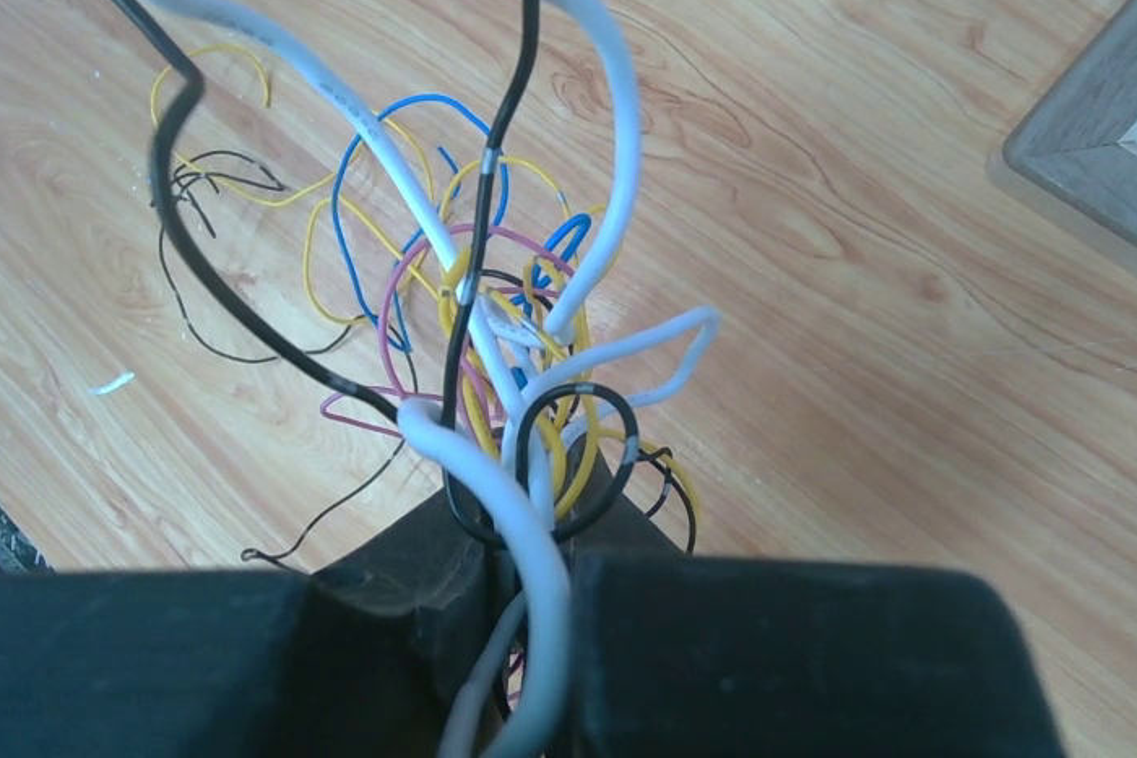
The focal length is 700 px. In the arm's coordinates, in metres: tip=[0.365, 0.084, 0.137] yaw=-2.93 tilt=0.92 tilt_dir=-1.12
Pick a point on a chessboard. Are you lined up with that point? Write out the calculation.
Chessboard: at (1132, 142)
Where the gripper would land if it went straight down: (641, 413)
Error right in the image ≈ 0.146 m
Error up in the image ≈ 0.080 m
Image right, in the arm's axes = (cos(yaw), sin(yaw)) = (cos(-2.93), sin(-2.93)) = (-0.978, -0.210)
Image up, in the arm's axes = (-sin(yaw), cos(yaw)) = (0.210, -0.978)
Move = error right × image right + error up × image up = 0.146 × (-0.978, -0.210) + 0.080 × (0.210, -0.978) = (-0.126, -0.109) m
Target = tip + move = (0.365, 0.084) + (-0.126, -0.109) = (0.239, -0.025) m
Length of the move = √((-0.126)² + (-0.109)²) = 0.167 m
Lined up (within 0.02 m)? 0.167 ≥ 0.02, so no
